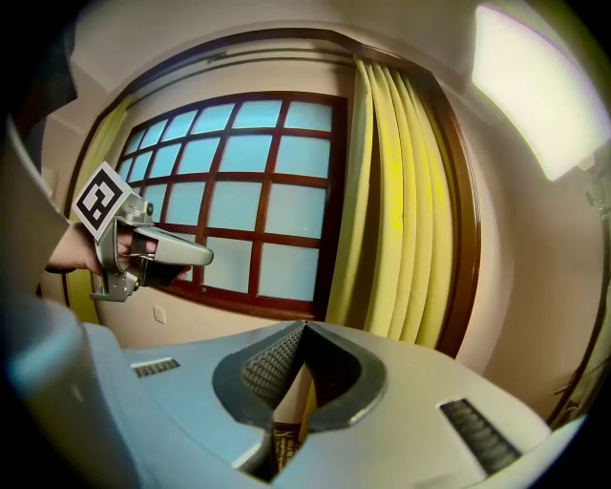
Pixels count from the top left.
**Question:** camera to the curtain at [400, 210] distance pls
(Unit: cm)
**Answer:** 35.8 cm

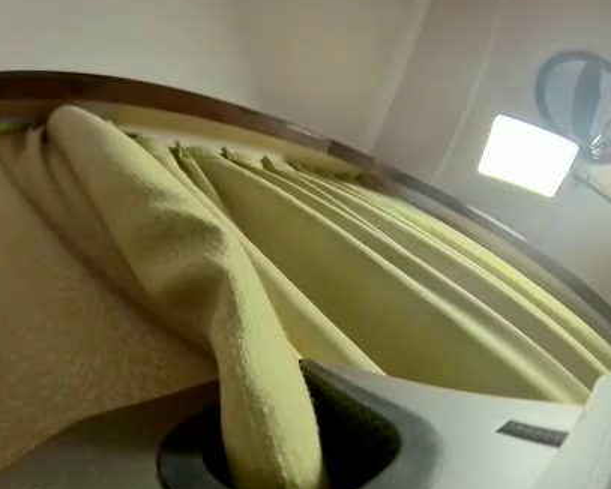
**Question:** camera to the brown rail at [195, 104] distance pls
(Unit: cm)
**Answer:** 61.7 cm

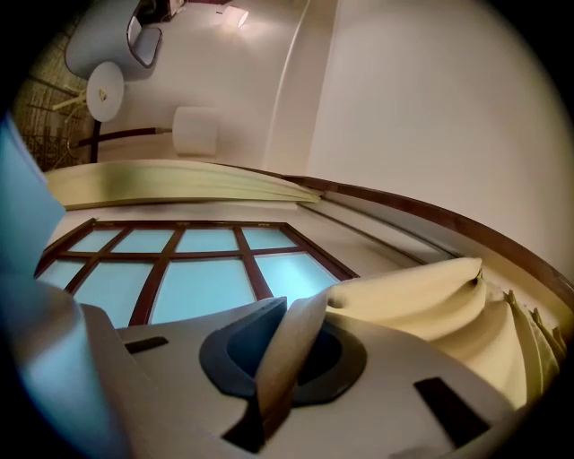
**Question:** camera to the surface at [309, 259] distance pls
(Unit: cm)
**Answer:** 47.8 cm

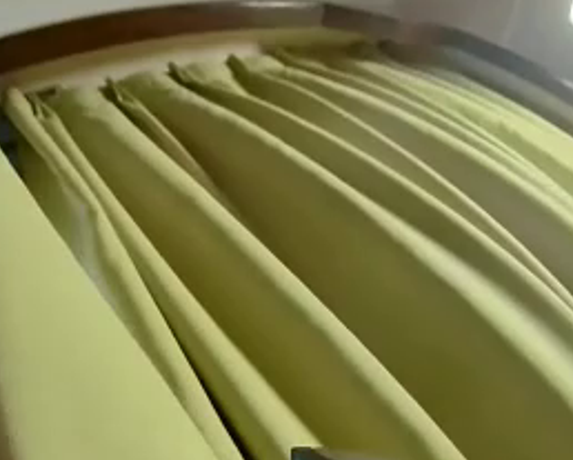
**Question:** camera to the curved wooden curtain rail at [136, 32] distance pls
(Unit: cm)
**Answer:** 70.3 cm

